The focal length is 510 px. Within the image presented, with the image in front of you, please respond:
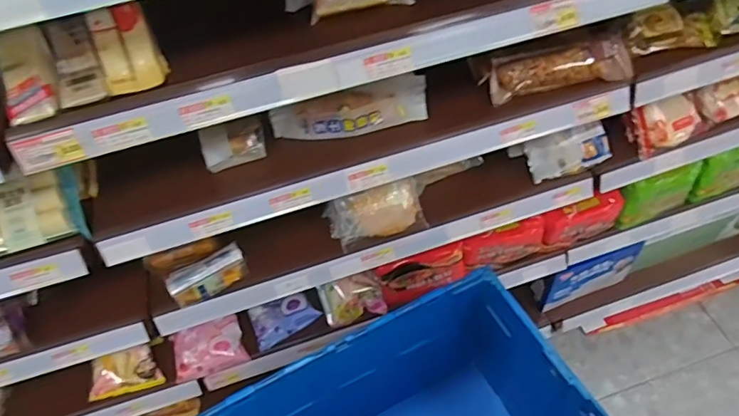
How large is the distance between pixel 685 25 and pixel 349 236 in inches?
27.15

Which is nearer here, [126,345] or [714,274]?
[126,345]

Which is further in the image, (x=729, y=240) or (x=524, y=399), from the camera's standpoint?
(x=729, y=240)

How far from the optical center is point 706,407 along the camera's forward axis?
4.457ft

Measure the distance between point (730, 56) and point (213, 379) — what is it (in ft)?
3.76

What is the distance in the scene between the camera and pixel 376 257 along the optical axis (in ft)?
3.19

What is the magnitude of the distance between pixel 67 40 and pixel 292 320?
27.74 inches

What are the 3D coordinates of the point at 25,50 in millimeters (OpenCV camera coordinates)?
(-398, -182, 595)

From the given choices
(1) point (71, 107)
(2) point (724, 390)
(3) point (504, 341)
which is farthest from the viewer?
(2) point (724, 390)

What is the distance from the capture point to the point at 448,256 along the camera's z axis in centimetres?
107.8

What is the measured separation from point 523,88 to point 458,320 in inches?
16.23

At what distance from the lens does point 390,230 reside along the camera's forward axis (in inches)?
36.90

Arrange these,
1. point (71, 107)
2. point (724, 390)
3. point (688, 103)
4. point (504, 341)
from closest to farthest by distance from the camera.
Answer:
point (71, 107), point (504, 341), point (688, 103), point (724, 390)

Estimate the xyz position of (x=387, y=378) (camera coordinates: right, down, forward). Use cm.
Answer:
(3.3, 31.3, 94.3)

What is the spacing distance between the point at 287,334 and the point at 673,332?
110.6 cm

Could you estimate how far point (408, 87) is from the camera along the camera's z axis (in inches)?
32.07

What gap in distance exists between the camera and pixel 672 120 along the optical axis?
1.01m

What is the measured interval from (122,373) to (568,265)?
40.10 inches

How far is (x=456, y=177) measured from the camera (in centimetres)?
102.8

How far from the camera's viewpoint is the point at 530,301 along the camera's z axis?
1.38 m

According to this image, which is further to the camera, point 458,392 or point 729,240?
point 729,240

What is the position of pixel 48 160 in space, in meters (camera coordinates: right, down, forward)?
(-0.379, -0.056, 0.606)

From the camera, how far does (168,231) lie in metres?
0.76
